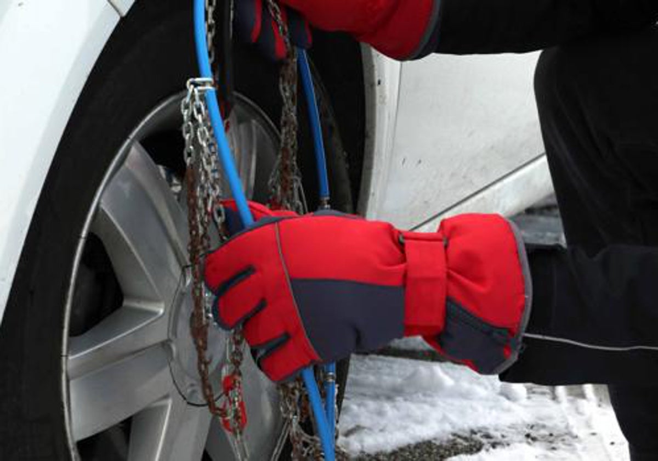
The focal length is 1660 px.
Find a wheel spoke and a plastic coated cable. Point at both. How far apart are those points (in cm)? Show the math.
Wheel spoke: at (142, 231), depth ≈ 139.2 cm
Plastic coated cable: at (323, 203), depth ≈ 156.4 cm
Difference in the image plane ≈ 15.3 cm
Depth difference = 156.4 − 139.2 = 17.2 cm
Straight-line distance = √(difference in the image plane² + depth difference²) = √(15.3² + 17.2²) = 23.0 cm
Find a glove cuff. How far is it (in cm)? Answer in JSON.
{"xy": [424, 283], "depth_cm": 128.8}
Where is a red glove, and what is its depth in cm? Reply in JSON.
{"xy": [371, 290], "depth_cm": 128.1}
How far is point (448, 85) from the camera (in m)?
1.74
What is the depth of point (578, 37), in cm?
160.5
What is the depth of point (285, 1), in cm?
142.4
